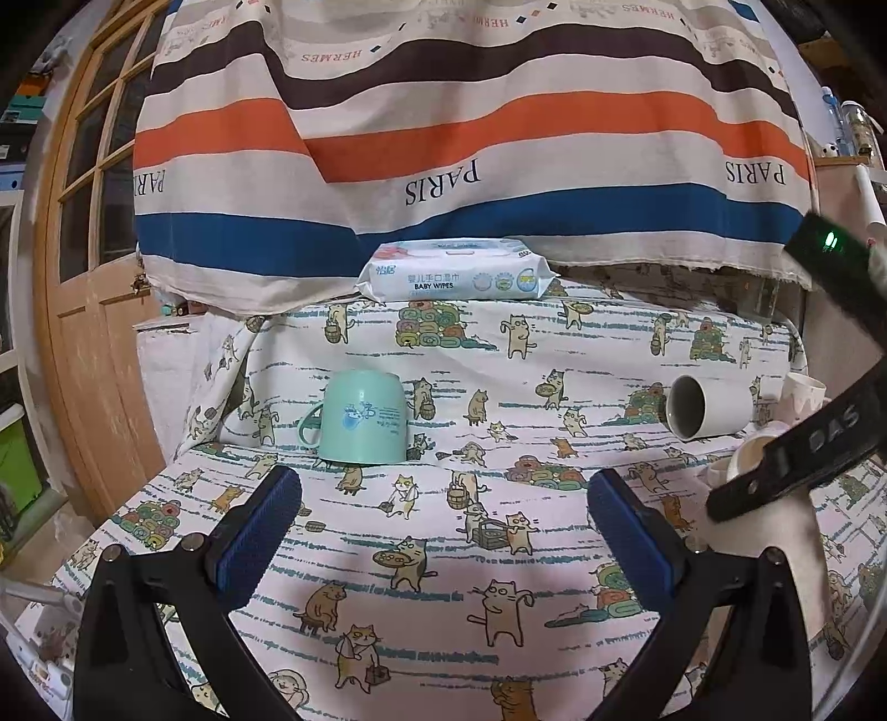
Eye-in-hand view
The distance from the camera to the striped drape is 379 millimetres.
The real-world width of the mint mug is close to 86 millimetres.
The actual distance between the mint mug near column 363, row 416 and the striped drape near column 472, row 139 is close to 376 millimetres.
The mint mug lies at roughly 309 millimetres from the camera.
